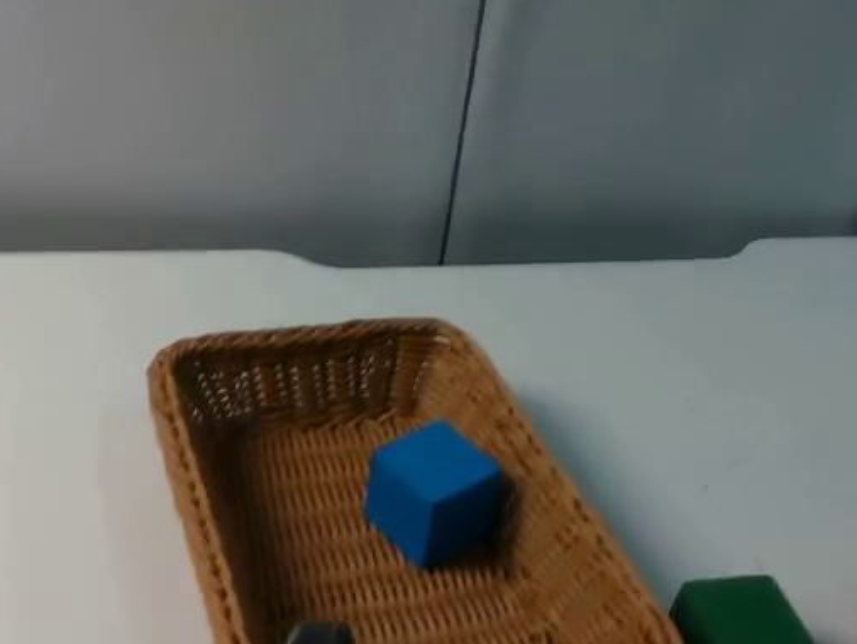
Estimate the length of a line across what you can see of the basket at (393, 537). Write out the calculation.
Actual span ≈ 19.5 cm
Edges: (202, 590), (575, 488)
Span in pixels = √((575 − 202)² + (590 − 488)²) = 387 px
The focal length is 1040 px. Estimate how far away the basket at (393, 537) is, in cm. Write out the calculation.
Distance = focal length × actual span / span in pixels = 1040 × 19.5 / 387 = 52.4 cm
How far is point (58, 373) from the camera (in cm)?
66.6
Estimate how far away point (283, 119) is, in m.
0.784
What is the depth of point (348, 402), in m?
0.645
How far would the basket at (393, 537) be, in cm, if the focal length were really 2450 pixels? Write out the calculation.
Distance = focal length × actual span / span in pixels = 2450 × 19.5 / 387 = 123.4 cm
